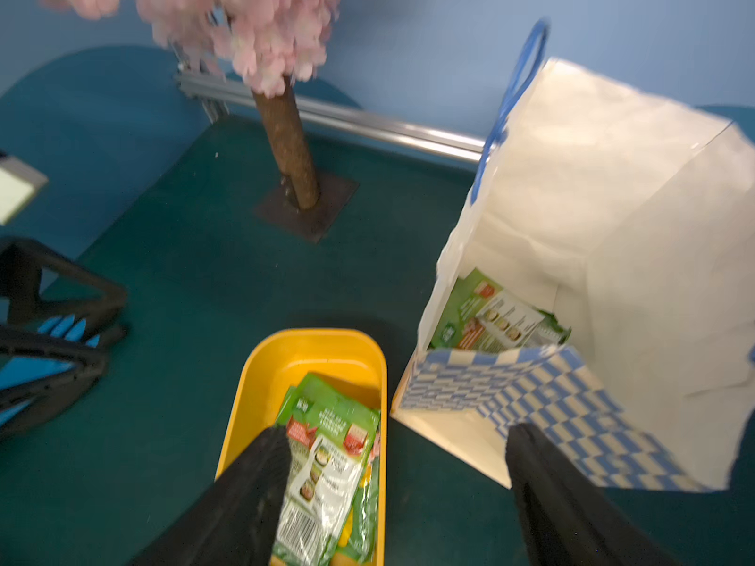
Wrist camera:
Measured along the approach axis, the fingertips are short of the cream checkered paper bag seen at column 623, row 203 by 27.1 centimeters.
From the lens, the packet seen at column 488, row 321 is about 41.8 centimeters away.
Relative to the end effector, the packet seen at column 488, row 321 falls on the right.
The forward offset of the yellow tray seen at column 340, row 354 from the gripper's fingertips along the approach axis is 27.3 centimeters.
The yellow tray is positioned to the gripper's left.
